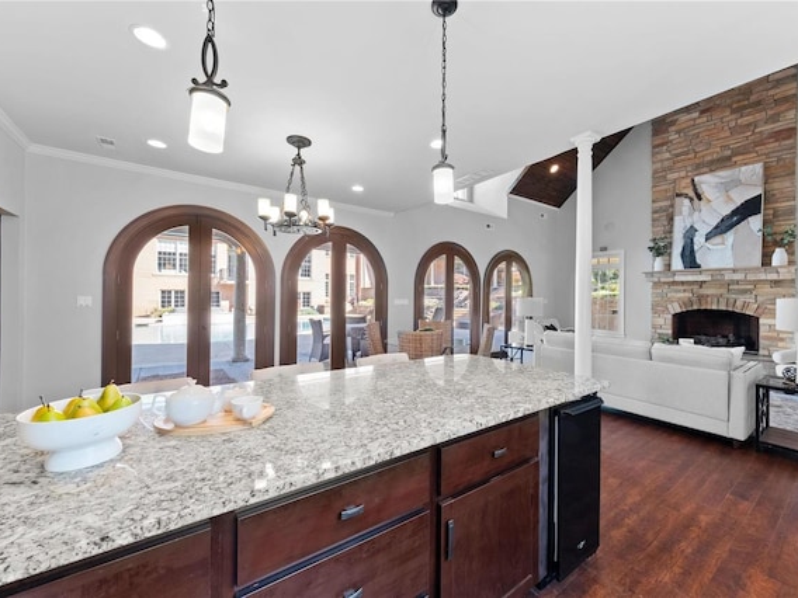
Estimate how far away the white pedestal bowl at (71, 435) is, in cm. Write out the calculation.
Endpoints: (16, 430), (141, 414)
True span ≈ 30.9 cm
Span in the image = √((141 − 16)² + (430 − 414)²) = 126 px
Focal length ≈ 380 px
Depth = focal length × true span / span in the image = 380 × 30.9 / 126 = 93.2 cm
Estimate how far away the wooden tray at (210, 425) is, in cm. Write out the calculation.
Endpoints: (154, 430), (273, 414)
True span ≈ 39.1 cm
Span in the image = √((273 − 154)² + (430 − 414)²) = 120 px
Depth = focal length × true span / span in the image = 380 × 39.1 / 120 = 123.8 cm
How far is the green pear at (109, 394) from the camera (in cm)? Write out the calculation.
Endpoints: (99, 406), (119, 388)
True span ≈ 7.3 cm
Span in the image = √((119 − 99)² + (406 − 388)²) = 27 px
Depth = focal length × true span / span in the image = 380 × 7.3 / 27 = 102.7 cm
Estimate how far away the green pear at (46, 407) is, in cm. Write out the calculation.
Endpoints: (31, 417), (65, 417)
True span ≈ 8.4 cm
Span in the image = 65 − 31 = 34 px
Depth = focal length × true span / span in the image = 380 × 8.4 / 34 = 93.9 cm
